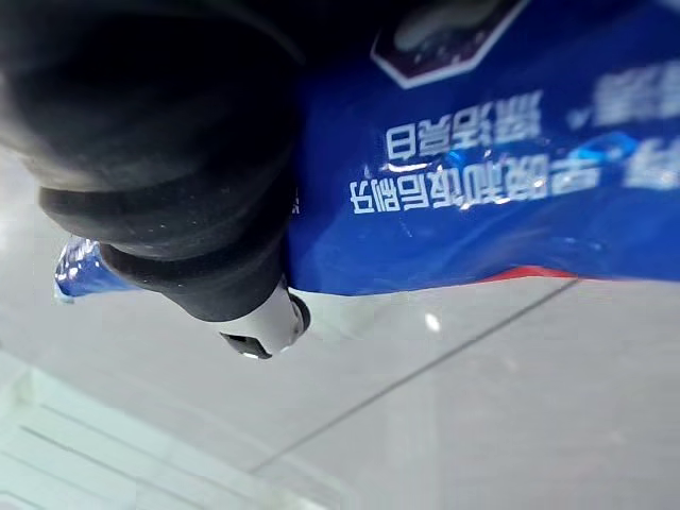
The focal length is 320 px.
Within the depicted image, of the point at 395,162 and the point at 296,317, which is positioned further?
the point at 296,317

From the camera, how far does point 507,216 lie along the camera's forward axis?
0.061 metres

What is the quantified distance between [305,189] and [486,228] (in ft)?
0.138

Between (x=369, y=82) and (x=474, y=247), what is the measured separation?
0.039m

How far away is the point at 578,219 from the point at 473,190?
18 mm

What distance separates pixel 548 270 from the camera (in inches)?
2.60

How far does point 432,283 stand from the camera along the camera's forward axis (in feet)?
0.260

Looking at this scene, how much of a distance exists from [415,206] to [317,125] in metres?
0.028

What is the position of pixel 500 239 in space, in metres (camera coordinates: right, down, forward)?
(0.034, -0.005, 0.064)

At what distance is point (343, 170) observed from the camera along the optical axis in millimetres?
71

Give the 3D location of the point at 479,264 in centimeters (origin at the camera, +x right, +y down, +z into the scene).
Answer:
(3.2, 0.0, 7.0)

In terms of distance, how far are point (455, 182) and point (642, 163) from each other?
1.06 inches

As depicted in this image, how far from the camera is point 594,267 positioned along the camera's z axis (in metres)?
0.061

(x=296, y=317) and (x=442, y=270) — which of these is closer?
(x=442, y=270)

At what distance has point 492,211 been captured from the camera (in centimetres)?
6.1

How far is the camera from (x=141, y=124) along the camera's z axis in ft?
0.159

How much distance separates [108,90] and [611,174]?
0.249 ft

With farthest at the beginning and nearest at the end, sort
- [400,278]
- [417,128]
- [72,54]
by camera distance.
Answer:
[400,278]
[417,128]
[72,54]

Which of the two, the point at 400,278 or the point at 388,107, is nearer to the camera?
the point at 388,107

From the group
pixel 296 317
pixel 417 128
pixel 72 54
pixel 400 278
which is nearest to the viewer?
pixel 72 54

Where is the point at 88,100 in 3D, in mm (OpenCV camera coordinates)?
(-33, -22, 43)

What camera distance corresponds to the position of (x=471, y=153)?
0.188 ft

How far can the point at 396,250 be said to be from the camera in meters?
0.076
